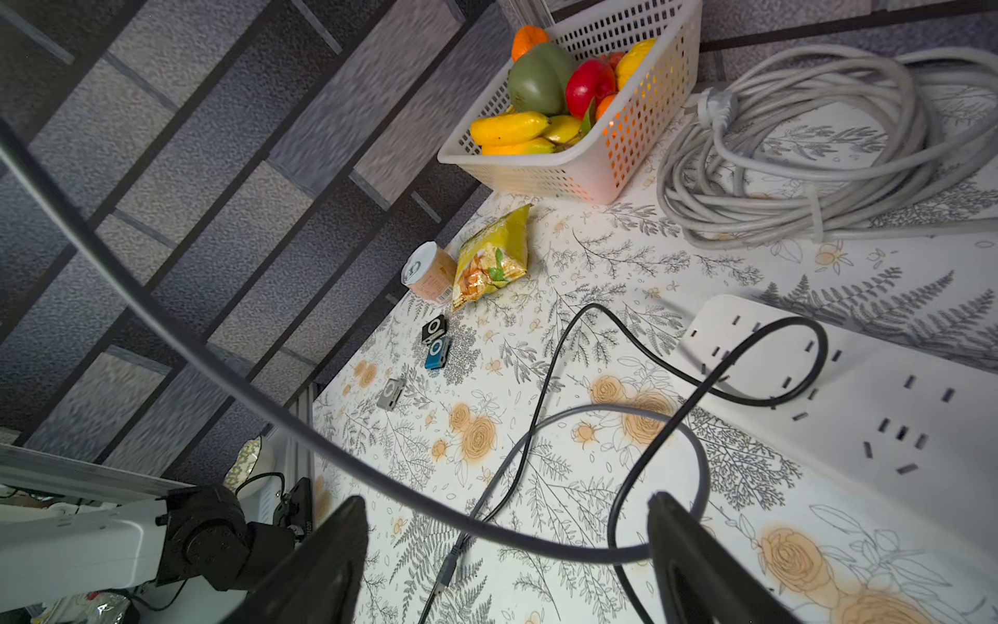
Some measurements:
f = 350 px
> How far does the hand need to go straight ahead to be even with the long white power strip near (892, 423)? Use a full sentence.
Depth-wise, along the approach, the long white power strip near (892, 423) lies in front of the fingers by 7.1 cm.
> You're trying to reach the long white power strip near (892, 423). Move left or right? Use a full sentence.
The lateral correction needed for the long white power strip near (892, 423) is to the right.
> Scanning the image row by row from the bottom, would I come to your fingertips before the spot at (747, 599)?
No.
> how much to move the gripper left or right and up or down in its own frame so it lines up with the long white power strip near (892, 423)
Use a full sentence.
The alignment correction needed for the long white power strip near (892, 423) in gripper coordinates is 19.2 cm right and 3.5 cm down.
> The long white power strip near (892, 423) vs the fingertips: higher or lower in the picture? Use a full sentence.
In the picture, the long white power strip near (892, 423) appears higher than the fingertips.
